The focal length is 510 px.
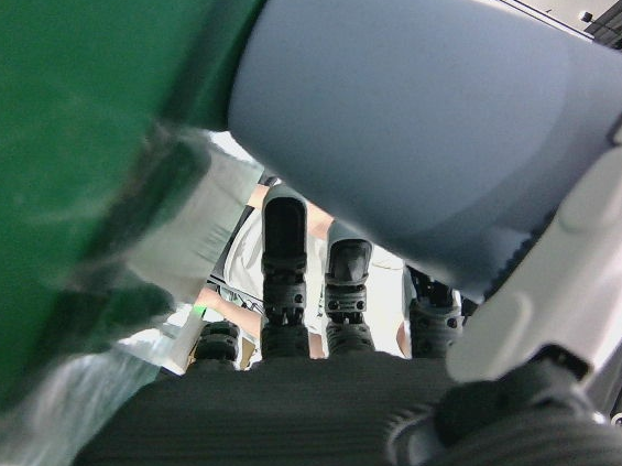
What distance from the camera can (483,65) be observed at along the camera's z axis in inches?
3.99

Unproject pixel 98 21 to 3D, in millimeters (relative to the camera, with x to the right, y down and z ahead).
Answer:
(-25, -25, 60)

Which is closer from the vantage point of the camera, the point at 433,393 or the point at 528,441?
the point at 528,441

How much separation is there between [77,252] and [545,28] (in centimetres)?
10.3

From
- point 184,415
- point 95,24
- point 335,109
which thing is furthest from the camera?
point 335,109

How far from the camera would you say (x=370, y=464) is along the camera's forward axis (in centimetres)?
7.7

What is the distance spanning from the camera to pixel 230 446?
0.08 meters

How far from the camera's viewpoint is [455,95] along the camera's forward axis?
10.2 cm

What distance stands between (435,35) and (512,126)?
0.081 ft

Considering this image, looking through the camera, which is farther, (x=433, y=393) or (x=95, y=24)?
(x=433, y=393)

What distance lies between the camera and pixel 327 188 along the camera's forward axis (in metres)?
0.12

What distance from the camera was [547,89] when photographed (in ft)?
0.33

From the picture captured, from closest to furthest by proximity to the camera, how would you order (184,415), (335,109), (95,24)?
(95,24) → (184,415) → (335,109)

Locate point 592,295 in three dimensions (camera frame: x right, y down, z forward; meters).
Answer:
(0.039, 0.009, 0.071)

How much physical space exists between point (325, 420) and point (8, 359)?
52 mm

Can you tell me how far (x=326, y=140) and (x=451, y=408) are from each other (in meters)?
0.06

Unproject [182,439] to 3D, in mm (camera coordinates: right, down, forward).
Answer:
(-21, 34, 85)

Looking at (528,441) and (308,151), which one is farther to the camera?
(308,151)

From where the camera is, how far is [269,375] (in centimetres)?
10.4

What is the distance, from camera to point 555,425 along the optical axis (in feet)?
0.21

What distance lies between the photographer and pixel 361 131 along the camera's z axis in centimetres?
10.9

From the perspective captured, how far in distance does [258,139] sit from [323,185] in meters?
0.02

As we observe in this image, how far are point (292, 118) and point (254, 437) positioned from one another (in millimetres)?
68
